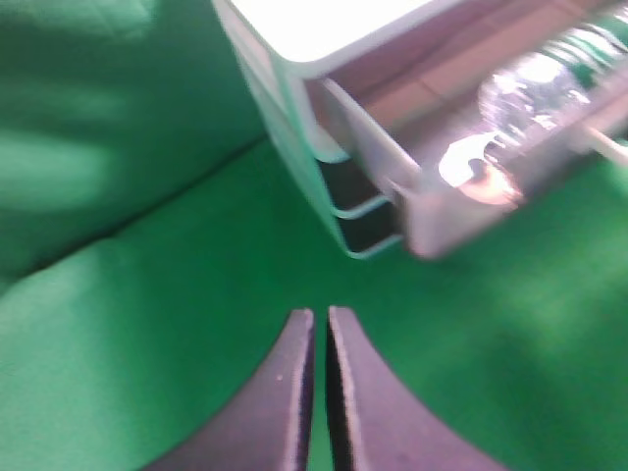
Distance of the point at (224,294) relative to the point at (559,332) (millimetres)? Return JSON.
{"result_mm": 359}
Distance of the point at (287,18) relative to the point at (185,97) (millimetres)? Return JSON.
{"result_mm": 264}
Distance of the point at (18,371) relative to the point at (497,318) (millimetres)? Return JSON.
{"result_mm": 544}
Is the point at (224,294) at a shallower depth than the point at (497,318)? Return JSON.
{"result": false}
Tell me if the point at (287,18) is farther away than the point at (261,345). Return JSON.
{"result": false}
What's the range from the camera to the point at (18,371) (millimetres)? Return JSON.
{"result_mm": 570}
Where along the depth axis is the point at (559,332), counting from the camera (millimetres)? Return JSON.
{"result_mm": 475}
please estimate depth for the point at (185,97)
Use millimetres. Return JSON.
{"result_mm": 565}
